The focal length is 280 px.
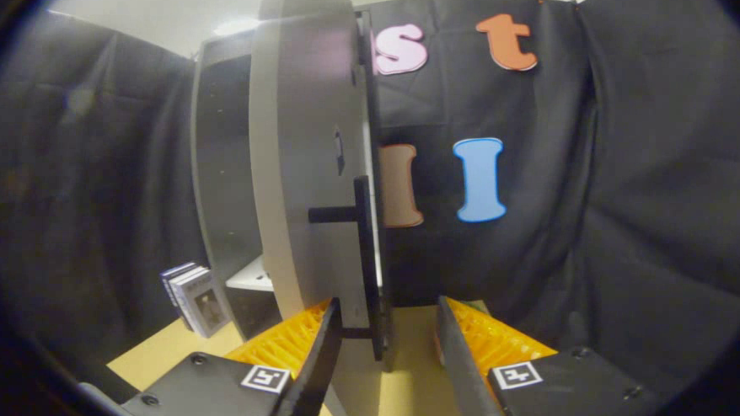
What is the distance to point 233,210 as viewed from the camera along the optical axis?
613 mm

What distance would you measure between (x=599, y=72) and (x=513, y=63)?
326mm

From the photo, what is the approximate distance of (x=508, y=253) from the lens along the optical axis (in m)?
0.875

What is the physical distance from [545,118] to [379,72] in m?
0.583

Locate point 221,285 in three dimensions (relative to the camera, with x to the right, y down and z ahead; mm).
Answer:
(-326, 197, 519)

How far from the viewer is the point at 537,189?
2.573 ft

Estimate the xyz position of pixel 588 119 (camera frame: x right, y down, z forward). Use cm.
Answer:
(72.0, -33.1, 65.7)

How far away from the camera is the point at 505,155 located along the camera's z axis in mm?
795

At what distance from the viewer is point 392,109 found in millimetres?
856

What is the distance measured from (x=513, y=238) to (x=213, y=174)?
918 millimetres

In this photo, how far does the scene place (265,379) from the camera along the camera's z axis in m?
0.066

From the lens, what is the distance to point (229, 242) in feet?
1.914

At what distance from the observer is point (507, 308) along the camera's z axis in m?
0.937

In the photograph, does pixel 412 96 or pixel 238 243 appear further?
pixel 412 96

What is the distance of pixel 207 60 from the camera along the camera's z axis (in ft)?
1.453

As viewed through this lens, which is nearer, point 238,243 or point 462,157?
point 238,243

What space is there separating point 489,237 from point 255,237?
2.426 ft

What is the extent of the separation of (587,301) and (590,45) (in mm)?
1080

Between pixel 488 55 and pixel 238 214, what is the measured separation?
921mm

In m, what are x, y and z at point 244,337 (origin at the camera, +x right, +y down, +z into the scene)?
(-0.313, 0.366, 0.560)
